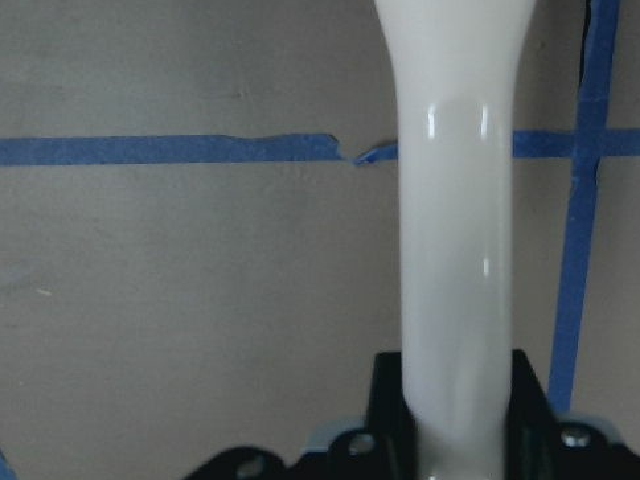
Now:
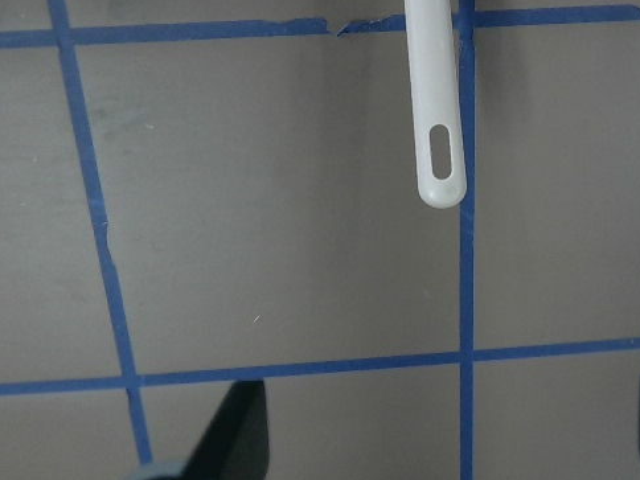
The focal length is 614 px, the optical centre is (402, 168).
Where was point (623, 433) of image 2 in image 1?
out of view
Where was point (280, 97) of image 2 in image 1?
[258, 255]
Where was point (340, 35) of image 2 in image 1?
[361, 163]
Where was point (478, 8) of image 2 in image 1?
[611, 124]
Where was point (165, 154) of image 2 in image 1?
[74, 331]
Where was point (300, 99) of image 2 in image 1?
[291, 260]
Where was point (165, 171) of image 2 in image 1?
[76, 354]
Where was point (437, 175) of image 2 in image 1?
out of view
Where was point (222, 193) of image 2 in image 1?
[168, 386]
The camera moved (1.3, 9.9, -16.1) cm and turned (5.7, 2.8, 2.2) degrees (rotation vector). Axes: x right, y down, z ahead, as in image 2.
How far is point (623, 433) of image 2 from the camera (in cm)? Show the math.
Same point in image 1: out of view, so can't triangulate
Depth by eye ≈ 47.4 cm
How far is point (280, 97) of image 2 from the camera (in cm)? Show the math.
Same point in image 1: (258, 255)
Lens distortion: small
Corrected for the turn = (258, 255) rotated by (-5.7, -2.8, -2.2) degrees = (227, 326)
Disparity in y = 326 - 97 = 229 px
Pixels from centre = 326 - 168 = 158 px
Depth = (focal length × move down - pixels from centre × move ahead) / disparity = (614 × 9.9 - 158 × (-16.1)) / 229 = (6078.6 - (-2543.8)) / 229 = 8622.4 / 229 = 37.7 cm
